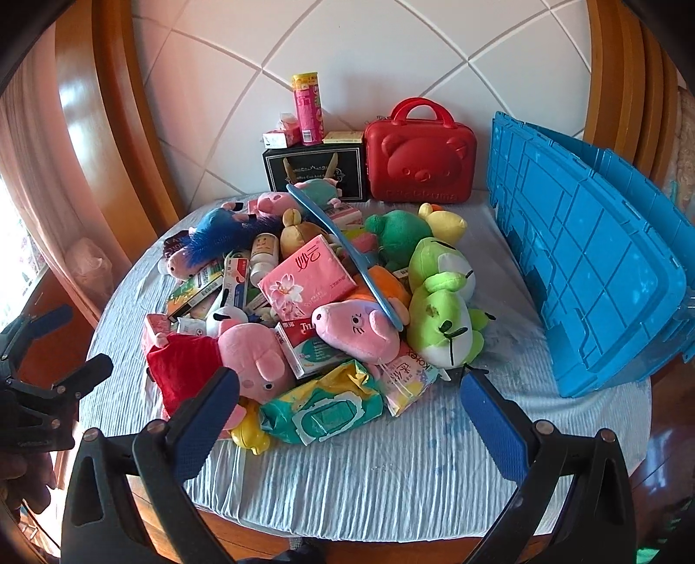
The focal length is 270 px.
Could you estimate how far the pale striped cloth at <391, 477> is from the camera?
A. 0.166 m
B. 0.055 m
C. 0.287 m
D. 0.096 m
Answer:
C.
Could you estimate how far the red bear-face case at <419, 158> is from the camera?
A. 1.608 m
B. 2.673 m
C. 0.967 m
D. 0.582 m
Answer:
D.
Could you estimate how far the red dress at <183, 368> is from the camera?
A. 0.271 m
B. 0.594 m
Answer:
A.
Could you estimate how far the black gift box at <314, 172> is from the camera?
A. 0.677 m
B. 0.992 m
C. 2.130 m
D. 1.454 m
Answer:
A.
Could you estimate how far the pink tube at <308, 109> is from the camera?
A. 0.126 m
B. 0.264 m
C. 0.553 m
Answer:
C.
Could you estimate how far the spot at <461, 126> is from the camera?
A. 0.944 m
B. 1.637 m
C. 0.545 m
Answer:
C.
